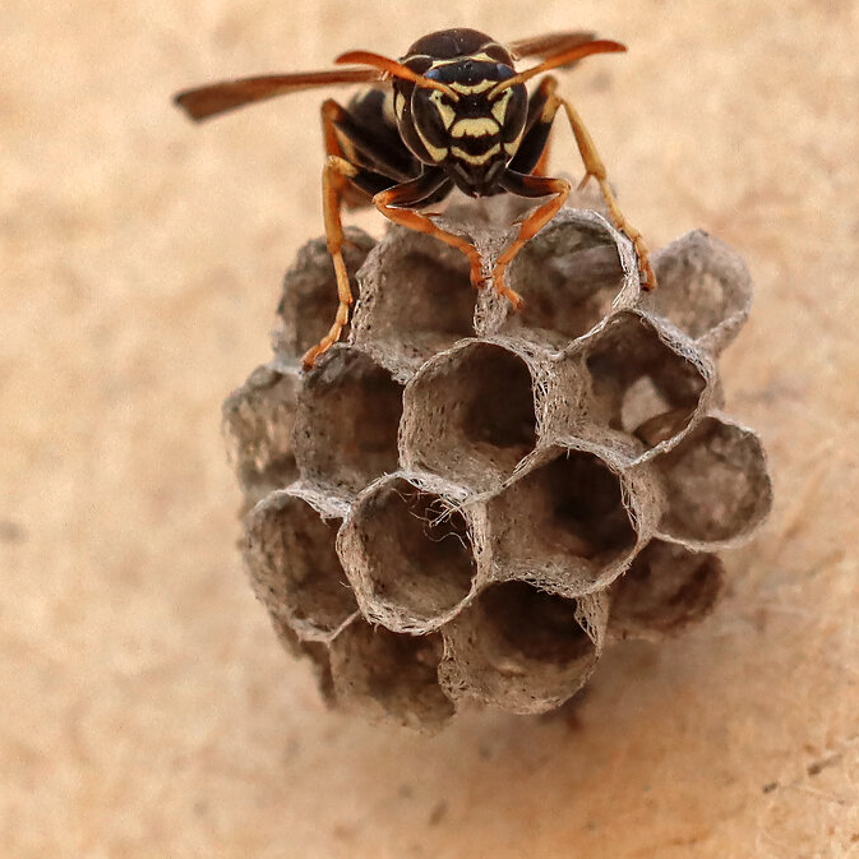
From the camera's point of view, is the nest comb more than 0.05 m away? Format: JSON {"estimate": true}
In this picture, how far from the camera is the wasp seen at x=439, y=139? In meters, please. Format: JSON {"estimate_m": 0.060}
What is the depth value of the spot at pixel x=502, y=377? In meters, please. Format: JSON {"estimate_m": 0.063}
